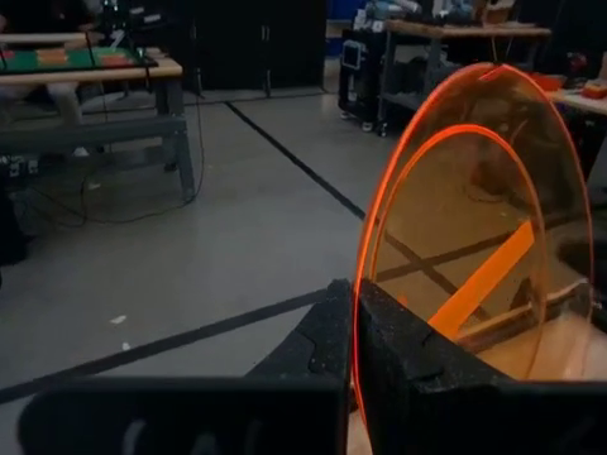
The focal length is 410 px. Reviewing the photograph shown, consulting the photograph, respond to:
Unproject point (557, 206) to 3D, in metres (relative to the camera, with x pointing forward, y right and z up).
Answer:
(0.173, 0.110, 0.009)

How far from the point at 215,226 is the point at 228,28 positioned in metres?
3.19

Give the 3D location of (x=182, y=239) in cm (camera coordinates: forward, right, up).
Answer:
(236.0, -68.7, -6.9)

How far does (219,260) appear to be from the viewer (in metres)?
2.21

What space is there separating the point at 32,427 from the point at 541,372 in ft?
0.63

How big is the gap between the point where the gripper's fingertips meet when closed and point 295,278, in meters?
2.00

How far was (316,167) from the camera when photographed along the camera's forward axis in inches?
132.53

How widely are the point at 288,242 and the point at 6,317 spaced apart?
4.503 feet

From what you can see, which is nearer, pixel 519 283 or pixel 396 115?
pixel 519 283

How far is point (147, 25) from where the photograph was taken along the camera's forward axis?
2568mm

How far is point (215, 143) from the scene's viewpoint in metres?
3.74

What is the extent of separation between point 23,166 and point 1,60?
0.58 metres

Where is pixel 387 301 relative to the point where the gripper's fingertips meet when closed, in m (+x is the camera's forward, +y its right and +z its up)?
(-0.019, 0.004, 0.004)

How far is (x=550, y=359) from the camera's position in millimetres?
174

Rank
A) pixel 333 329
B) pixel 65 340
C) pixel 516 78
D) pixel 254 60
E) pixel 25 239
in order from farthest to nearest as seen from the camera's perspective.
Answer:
1. pixel 254 60
2. pixel 25 239
3. pixel 65 340
4. pixel 516 78
5. pixel 333 329

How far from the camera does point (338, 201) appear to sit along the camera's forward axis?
2.86 meters

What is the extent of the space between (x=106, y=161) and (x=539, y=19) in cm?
425.9

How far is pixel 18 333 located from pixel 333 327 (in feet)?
6.75

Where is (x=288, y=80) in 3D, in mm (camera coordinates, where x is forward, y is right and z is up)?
(5298, -184, 1897)

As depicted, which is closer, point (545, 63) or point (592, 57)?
point (592, 57)

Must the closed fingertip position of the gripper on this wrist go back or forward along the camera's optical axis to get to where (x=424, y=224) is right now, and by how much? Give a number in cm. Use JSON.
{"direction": "forward", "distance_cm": 3.4}

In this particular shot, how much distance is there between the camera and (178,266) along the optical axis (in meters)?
2.15

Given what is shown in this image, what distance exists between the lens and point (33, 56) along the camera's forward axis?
7.740 ft

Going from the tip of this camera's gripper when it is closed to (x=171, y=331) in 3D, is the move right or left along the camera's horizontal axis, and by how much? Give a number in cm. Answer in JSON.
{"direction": "left", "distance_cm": 57.1}

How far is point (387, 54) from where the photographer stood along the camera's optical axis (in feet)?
12.43

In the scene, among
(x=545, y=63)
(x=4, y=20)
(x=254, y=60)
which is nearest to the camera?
(x=4, y=20)

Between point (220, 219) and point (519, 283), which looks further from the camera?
point (220, 219)
